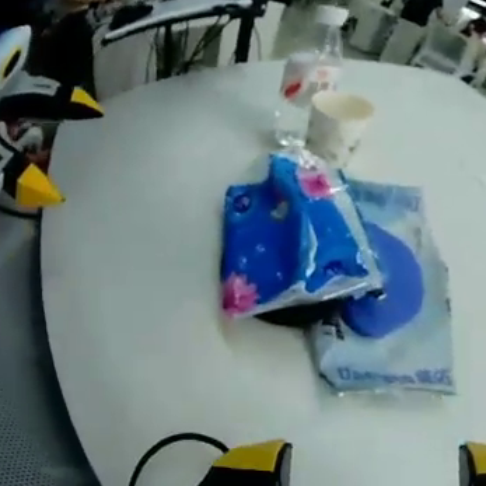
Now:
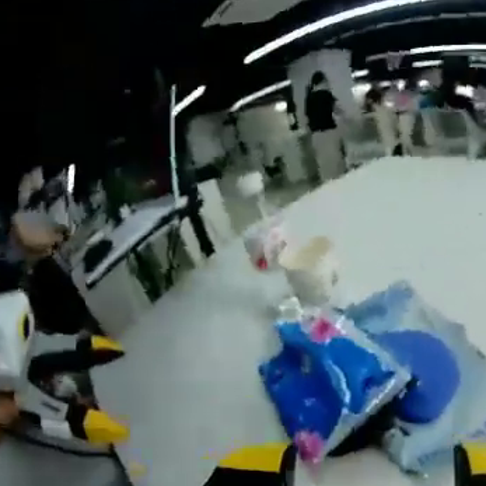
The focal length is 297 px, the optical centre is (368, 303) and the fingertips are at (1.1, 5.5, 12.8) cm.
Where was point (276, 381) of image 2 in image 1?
[239, 210]
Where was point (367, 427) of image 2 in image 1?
[307, 308]
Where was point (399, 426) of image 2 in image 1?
[338, 326]
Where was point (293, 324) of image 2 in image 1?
[291, 163]
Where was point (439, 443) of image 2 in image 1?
[366, 365]
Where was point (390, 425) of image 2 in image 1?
[329, 318]
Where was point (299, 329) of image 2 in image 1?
[293, 171]
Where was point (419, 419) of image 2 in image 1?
[358, 329]
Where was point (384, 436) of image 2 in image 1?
[316, 325]
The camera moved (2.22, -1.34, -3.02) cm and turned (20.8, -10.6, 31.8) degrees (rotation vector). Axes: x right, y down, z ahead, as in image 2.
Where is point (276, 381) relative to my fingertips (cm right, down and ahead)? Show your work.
In image 1: (239, 210)
Lens distortion: too large to triangulate
Estimated depth ≈ 27.1 cm
Right of the camera ≈ -8.9 cm
Down from the camera ≈ 7.5 cm
Offset = (right, down, depth) - fingertips = (-8.9, 7.5, 27.1) - (1.1, 5.5, 12.8) = (-10.0, 2.0, 14.3) cm
Between the fingers? no
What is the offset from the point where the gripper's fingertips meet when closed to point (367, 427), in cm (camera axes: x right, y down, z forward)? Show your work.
In image 1: (307, 308)
Lens distortion: small
Corrected for the turn = (307, 308) rotated by (-20.8, 10.6, -31.8) degrees = (401, 434)
Disparity in x = 401 - 367 = 34 px
Pixels from centre = 401 - 368 = 33 px
Depth = (focal length * move right - pixels from centre * move ahead) / disparity = (297 * 2.22 - 33 * (-3.02)) / 34 = (659.34 - (-99.66)) / 34 = 759 / 34 = 22.3 cm
Right of the camera ≈ -0.1 cm
Down from the camera ≈ 9.9 cm
Offset = (right, down, depth) - fingertips = (-0.1, 9.9, 22.3) - (1.1, 5.5, 12.8) = (-1.2, 4.4, 9.5) cm
Between the fingers? no
